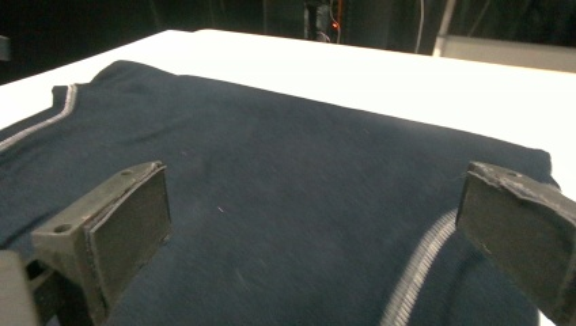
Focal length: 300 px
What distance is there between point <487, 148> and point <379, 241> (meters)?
Roughly 0.136 meters.
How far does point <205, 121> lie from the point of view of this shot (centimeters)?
I'd say 29.9 centimeters.
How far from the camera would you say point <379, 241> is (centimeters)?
Roughly 17.3 centimeters.
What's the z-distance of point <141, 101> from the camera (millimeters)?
Roughly 345 millimeters from the viewpoint.
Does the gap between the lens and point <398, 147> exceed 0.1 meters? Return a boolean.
True
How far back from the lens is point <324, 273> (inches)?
Estimated at 6.3 inches.
